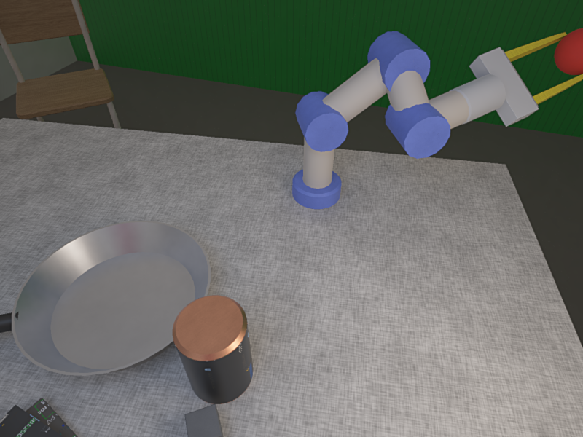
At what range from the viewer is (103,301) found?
530 millimetres

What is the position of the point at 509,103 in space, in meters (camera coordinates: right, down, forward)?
(0.317, -0.167, 0.564)

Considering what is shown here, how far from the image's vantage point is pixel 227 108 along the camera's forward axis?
9.270 feet

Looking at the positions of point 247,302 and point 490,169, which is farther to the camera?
point 490,169

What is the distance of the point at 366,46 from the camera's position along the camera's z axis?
2618 millimetres

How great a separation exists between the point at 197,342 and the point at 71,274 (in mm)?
290

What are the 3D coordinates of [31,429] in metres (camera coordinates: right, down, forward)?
(-0.263, 0.214, 0.393)

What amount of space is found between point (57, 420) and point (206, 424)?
16.3cm

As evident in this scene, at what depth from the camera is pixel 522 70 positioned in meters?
2.42

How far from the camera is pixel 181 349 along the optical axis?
1.209 ft

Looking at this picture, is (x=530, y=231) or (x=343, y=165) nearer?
(x=530, y=231)

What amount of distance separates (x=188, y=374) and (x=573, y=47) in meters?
0.70

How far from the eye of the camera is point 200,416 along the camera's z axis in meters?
0.40

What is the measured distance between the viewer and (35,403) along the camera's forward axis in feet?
1.39

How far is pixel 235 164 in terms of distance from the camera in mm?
773

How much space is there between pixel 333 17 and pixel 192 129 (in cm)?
119.2

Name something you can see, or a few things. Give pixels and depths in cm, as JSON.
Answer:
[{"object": "can", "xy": [214, 348], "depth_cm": 36.7}, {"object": "pan", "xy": [108, 298], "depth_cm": 53.4}]

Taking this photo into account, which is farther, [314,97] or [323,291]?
[314,97]
